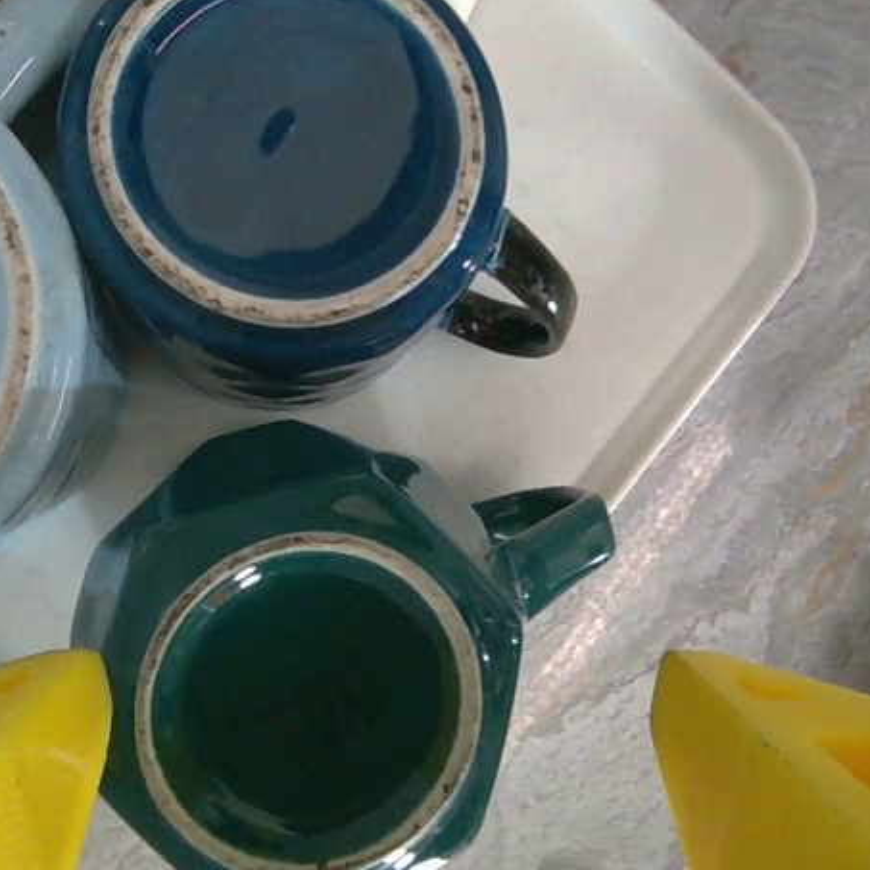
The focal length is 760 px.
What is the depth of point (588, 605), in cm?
22.6
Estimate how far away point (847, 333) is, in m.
0.242
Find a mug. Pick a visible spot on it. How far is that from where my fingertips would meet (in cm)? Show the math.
Where the fingertips would meet: pixel (381, 693), depth ~ 9.3 cm
Mug: pixel (281, 129), depth ~ 13.4 cm
Ahead = object depth - fingertip depth = 13.4 - 9.3 = 4.1 cm
Right of the fingertips ~ -1.7 cm
Down from the fingertips ~ -8.5 cm
Distance = sqrt(ahead**2 + right**2 + down**2) = sqrt(4.1**2 + (-1.7)**2 + (-8.5)**2) = 9.6 cm
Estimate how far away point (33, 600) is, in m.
0.201
